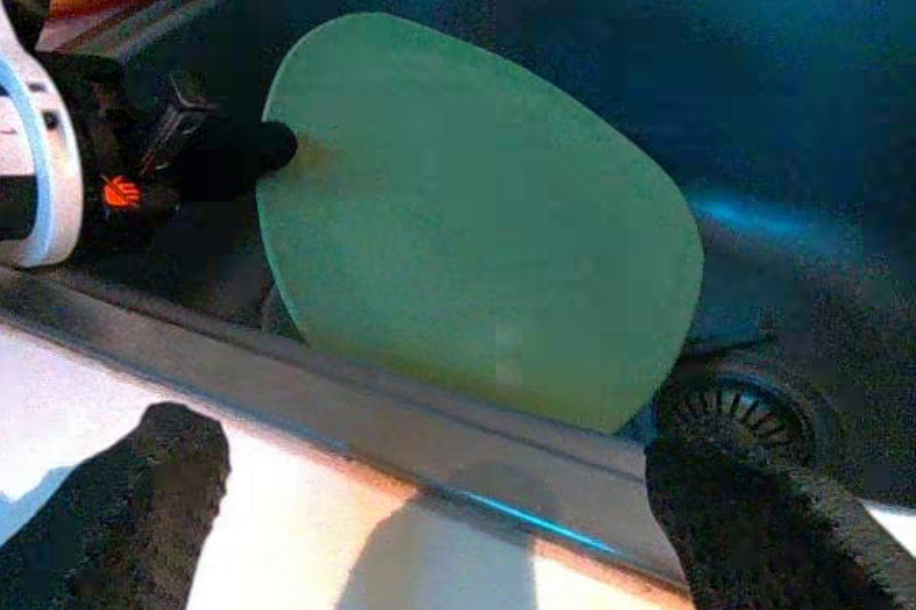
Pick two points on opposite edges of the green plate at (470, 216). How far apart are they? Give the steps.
Real size: about 19.8 cm
Endpoints: (293, 163), (698, 286)
Apparent size = sqrt((698 - 293)^2 + (286 - 163)^2) = 423 px
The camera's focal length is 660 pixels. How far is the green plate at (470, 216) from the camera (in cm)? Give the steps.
Depth = focal length * real size / apparent size = 660 * 19.8 / 423 = 30.9 cm
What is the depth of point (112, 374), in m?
0.186
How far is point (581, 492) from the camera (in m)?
0.142
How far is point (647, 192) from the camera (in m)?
0.326
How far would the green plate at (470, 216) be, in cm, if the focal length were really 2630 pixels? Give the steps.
Depth = focal length * real size / apparent size = 2630 * 19.8 / 423 = 123.1 cm
